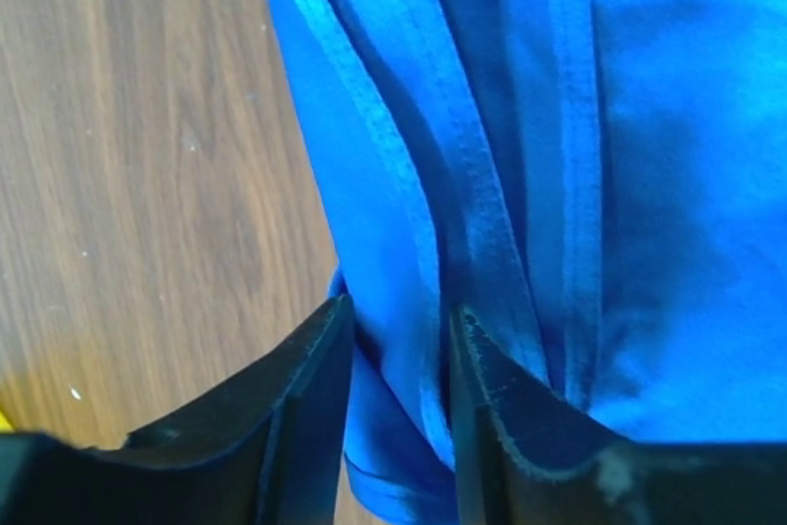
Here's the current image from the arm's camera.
<question>Tell me the sideways distance I'd have to cover to line up with the bright blue satin cloth napkin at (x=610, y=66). Give it in mm. Reply in plain English.</question>
<answer>Approximately 46 millimetres to the right.</answer>
<question>i need the depth for the bright blue satin cloth napkin
Give it in mm. Reply in plain English.</question>
<answer>The camera is 134 millimetres from the bright blue satin cloth napkin.</answer>
